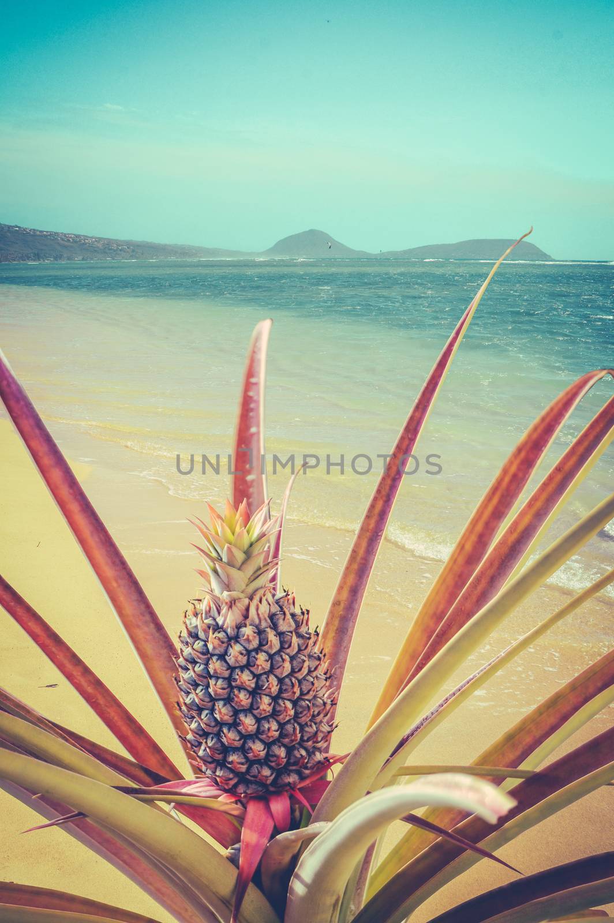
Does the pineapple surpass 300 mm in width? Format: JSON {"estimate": false}
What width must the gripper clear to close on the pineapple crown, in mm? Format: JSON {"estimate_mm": 61}
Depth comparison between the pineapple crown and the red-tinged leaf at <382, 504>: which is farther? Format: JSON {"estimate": "red-tinged leaf"}
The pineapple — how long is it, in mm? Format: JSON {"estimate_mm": 214}
